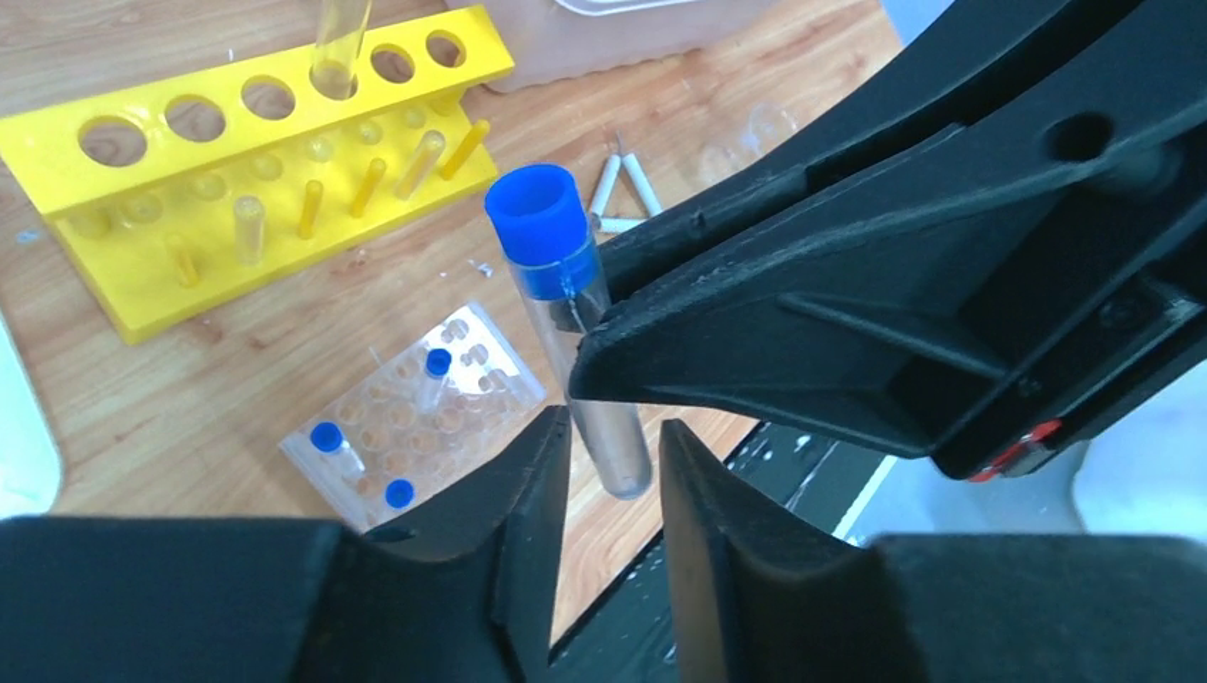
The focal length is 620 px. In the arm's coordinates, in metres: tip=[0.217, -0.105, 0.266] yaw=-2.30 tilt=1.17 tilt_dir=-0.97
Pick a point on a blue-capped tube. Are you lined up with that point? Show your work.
Blue-capped tube: at (541, 226)
Going straight down, the gripper lands at: (611, 424)
Error right in the image ~ -0.044 m
Error up in the image ~ 0.017 m
Image right, in the arm's axes = (cos(yaw), sin(yaw)) = (cos(-2.30), sin(-2.30)) = (-0.666, -0.746)
Image up, in the arm's axes = (-sin(yaw), cos(yaw)) = (0.746, -0.666)
Move = error right * image right + error up * image up = -0.044 * (-0.666, -0.746) + 0.017 * (0.746, -0.666) = (0.042, 0.022) m
Goal = tip + move = (0.217, -0.105) + (0.042, 0.022) = (0.259, -0.083) m
Length of the move = sqrt(0.042**2 + 0.022**2) = 0.047 m
Lined up (within 0.02 m)? 0.047 >= 0.02, so no
